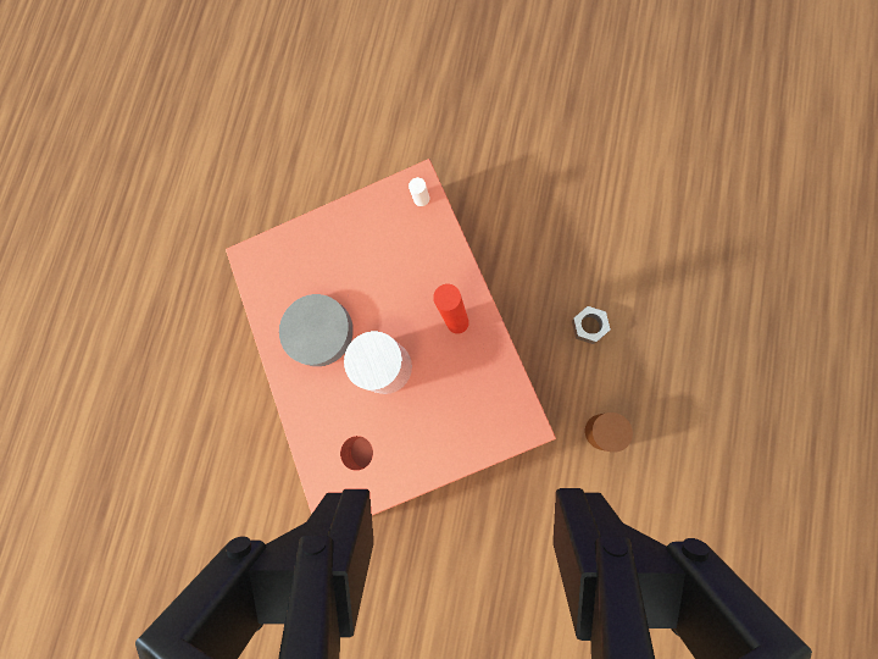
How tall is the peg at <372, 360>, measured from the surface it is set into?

approx. 3 centimeters

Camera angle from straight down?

approx. 13 degrees

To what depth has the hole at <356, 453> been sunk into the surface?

approx. 2 centimeters

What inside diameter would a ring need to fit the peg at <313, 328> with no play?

approx. 4 centimeters

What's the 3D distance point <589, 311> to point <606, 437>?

approx. 8 centimeters

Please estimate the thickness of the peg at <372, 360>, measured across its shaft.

approx. 3 centimeters

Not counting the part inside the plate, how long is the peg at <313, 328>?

approx. 1 centimeter

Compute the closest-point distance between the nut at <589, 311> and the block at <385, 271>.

approx. 4 centimeters

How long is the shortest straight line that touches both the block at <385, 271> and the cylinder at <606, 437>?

approx. 2 centimeters

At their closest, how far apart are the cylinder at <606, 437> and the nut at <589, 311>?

approx. 4 centimeters

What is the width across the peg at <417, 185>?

approx. 1 centimeter

